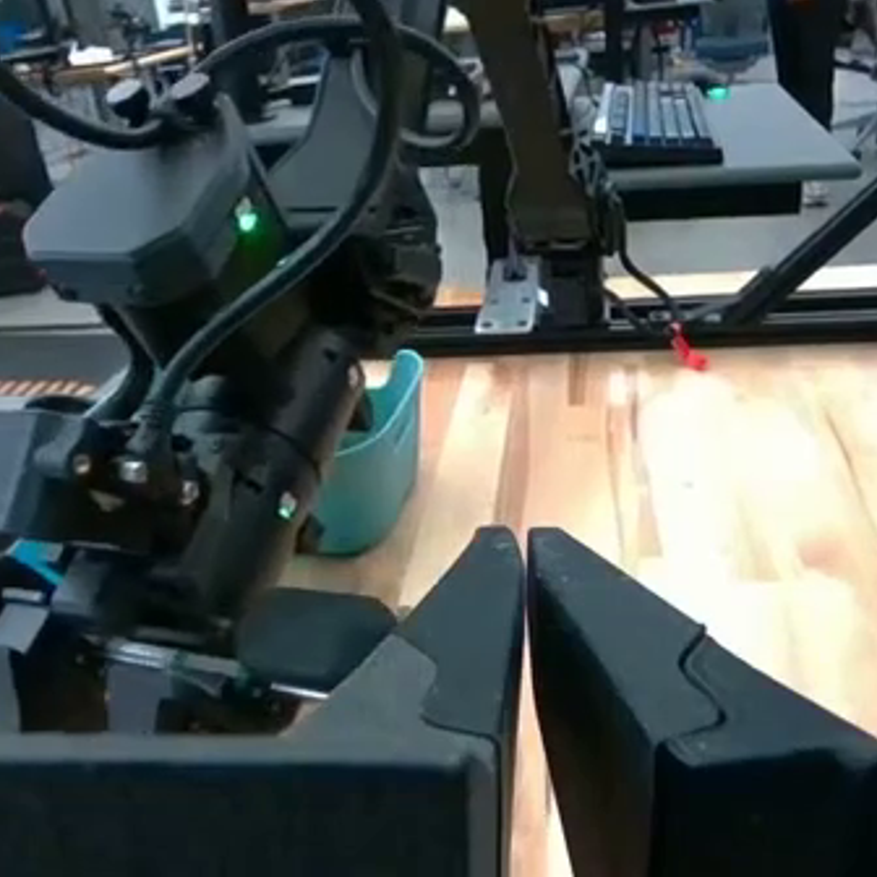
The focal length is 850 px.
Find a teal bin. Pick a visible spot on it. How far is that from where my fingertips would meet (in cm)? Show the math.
Where the fingertips would meet: at (524, 563), depth: about 11.0 cm
Teal bin: at (371, 473), depth: about 47.9 cm
Forward = object depth - fingertip depth = 47.9 - 11.0 = 36.9 cm
Right of the fingertips: about -5.2 cm
Down from the fingertips: about 1.4 cm
Total distance = sqrt(forward^2 + right^2 + down^2) = sqrt(36.9^2 + (-5.2)^2 + 1.4^2) = 37.3 cm
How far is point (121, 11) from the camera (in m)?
4.61
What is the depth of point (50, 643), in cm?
25.2
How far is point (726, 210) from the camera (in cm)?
99.0
